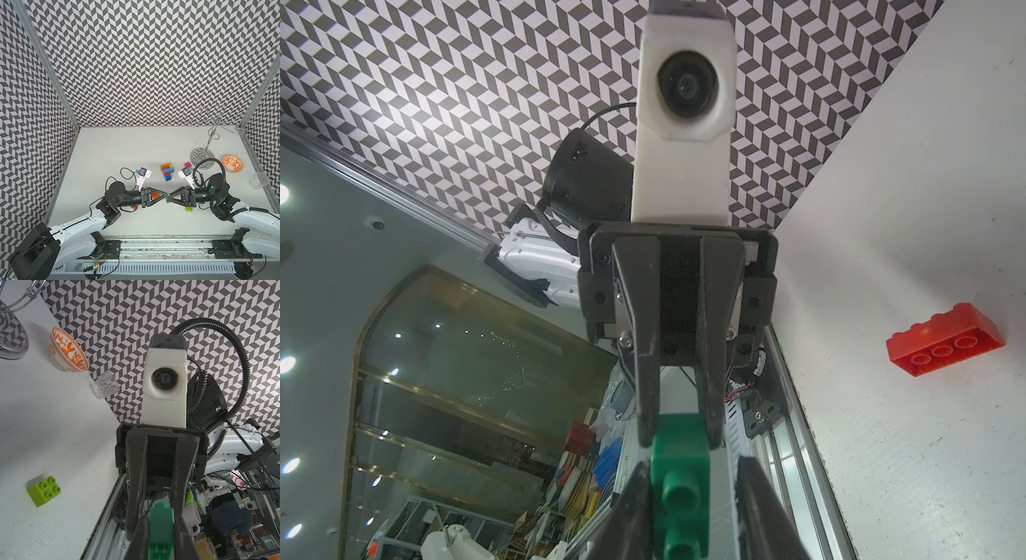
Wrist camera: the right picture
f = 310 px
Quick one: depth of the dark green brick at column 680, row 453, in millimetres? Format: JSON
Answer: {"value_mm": 78}
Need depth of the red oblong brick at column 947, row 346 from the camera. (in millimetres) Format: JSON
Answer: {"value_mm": 206}
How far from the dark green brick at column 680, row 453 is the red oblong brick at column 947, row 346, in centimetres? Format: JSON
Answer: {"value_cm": 24}
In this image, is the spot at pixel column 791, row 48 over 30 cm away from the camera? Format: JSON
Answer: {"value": true}
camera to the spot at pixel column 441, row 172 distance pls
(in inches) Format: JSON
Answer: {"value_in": 25}
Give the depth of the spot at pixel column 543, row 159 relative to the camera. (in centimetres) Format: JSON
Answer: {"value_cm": 61}
